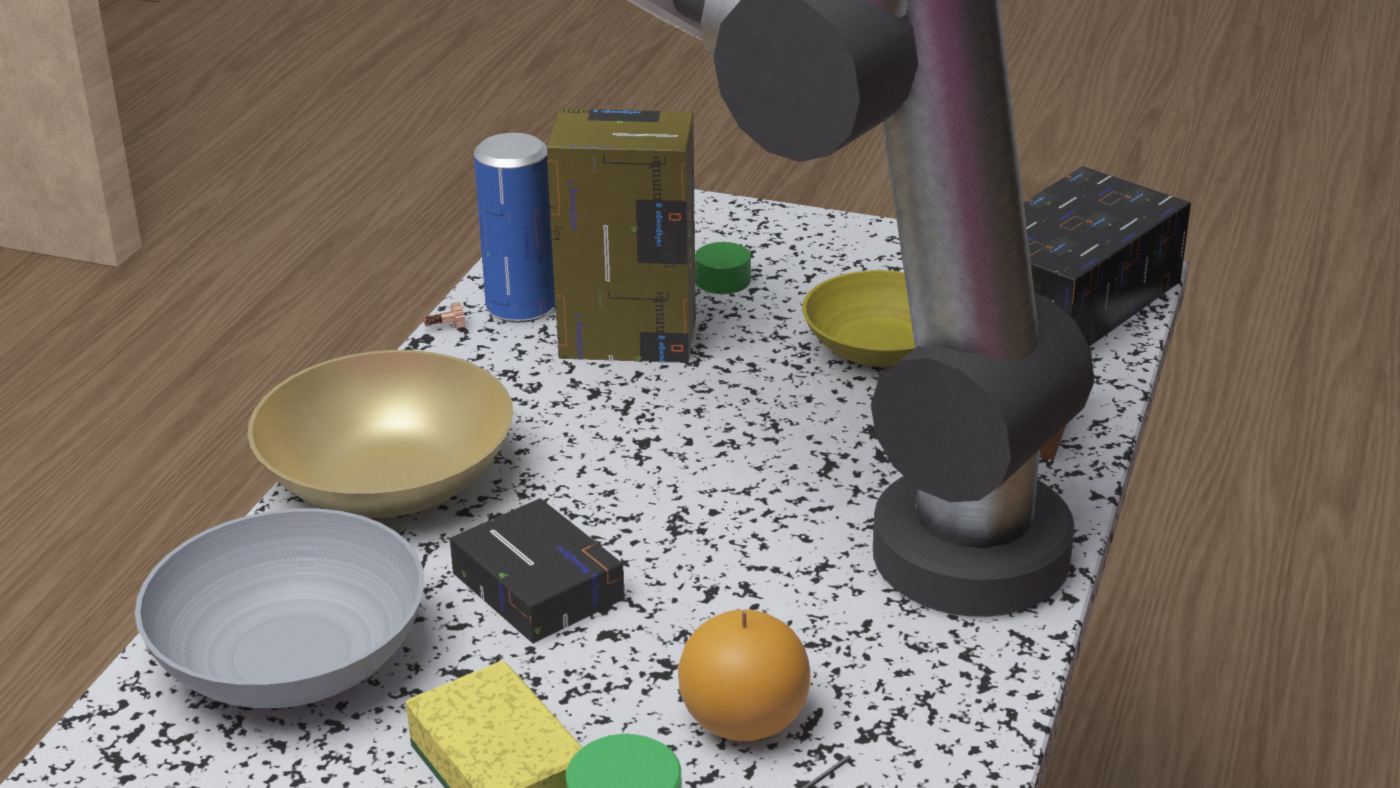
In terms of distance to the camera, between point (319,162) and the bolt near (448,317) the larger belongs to point (319,162).
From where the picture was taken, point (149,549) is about 2.40 metres away.
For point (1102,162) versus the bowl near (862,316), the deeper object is point (1102,162).
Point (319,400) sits 1.36 metres from the camera.
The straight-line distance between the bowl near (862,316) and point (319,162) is 1.97 metres.
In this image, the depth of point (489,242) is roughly 1.47 metres.
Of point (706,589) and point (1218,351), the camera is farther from point (1218,351).
